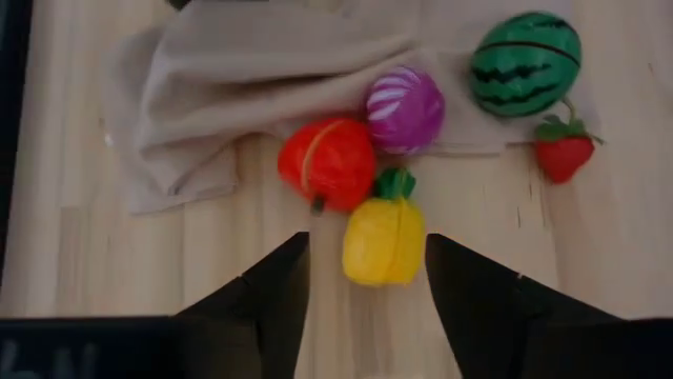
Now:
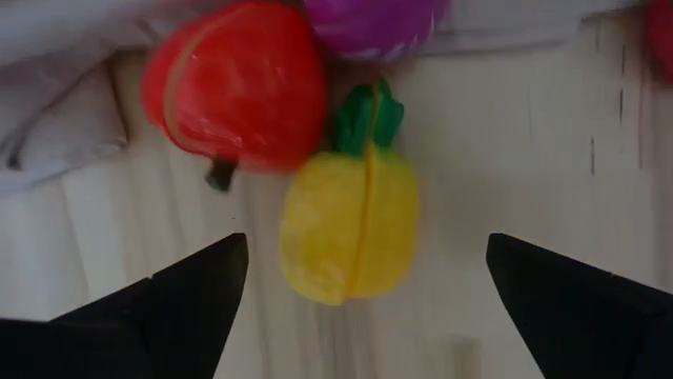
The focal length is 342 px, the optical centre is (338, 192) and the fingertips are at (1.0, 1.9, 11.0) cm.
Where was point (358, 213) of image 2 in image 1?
[395, 229]
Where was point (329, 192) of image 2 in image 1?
[378, 218]
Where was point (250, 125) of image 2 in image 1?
[341, 180]
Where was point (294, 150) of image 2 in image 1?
[358, 196]
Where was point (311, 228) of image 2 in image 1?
[369, 236]
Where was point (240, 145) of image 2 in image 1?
[335, 189]
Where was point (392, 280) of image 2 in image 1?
[411, 269]
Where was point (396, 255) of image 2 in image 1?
[414, 256]
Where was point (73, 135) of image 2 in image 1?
[214, 179]
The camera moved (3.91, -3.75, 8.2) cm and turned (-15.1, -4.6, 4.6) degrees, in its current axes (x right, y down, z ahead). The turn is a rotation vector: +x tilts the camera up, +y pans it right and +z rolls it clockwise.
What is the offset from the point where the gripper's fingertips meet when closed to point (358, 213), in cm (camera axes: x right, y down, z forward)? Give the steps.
Match in image 1: (395, 229)
Lens distortion: small
Corrected for the turn = (395, 229) rotated by (15.1, 4.6, -4.6) degrees = (424, 132)
Shift in y = 132 - 213 = -81 px
Pixels from centre = 132 - 192 = -60 px
Depth = (focal length * move down - pixels from centre * move ahead) / shift = (342 * (-3.75) - (-60) * 8.2) / (-81) = (-1282.5 - (-492)) / (-81) = -790.5 / (-81) = 9.8 cm
Right of the camera = (x - centre x) * depth / focal length = (358 - 338) * 9.8 / 342 = 0.6 cm
Down from the camera = (y - centre y) * depth / focal length = (213 - 192) * 9.8 / 342 = 0.6 cm
Offset = (right, down, depth) - fingertips = (0.6, 0.6, 9.8) - (1.0, 1.9, 11.0) = (-0.4, -1.3, -1.2) cm
Would closing now pinch that exact spot? maybe
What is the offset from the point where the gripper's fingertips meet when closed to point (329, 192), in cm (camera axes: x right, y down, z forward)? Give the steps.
Match in image 1: (378, 218)
Lens distortion: small
Corrected for the turn = (378, 218) rotated by (15.1, 4.6, -4.6) degrees = (405, 122)
Shift in x = 405 - 329 = 76 px
Pixels from centre = 405 - 338 = 67 px
Depth = (focal length * move right - pixels from centre * move ahead) / shift = (342 * 3.91 - 67 * 8.2) / 76 = (1337.22 - 549.4) / 76 = 787.82 / 76 = 10.4 cm
Right of the camera = (x - centre x) * depth / focal length = (329 - 338) * 10.4 / 342 = -0.3 cm
Down from the camera = (y - centre y) * depth / focal length = (192 - 192) * 10.4 / 342 = 0.0 cm
Offset = (right, down, depth) - fingertips = (-0.3, 0.0, 10.4) - (1.0, 1.9, 11.0) = (-1.3, -1.9, -0.6) cm
Would closing now pinch that exact spot? no
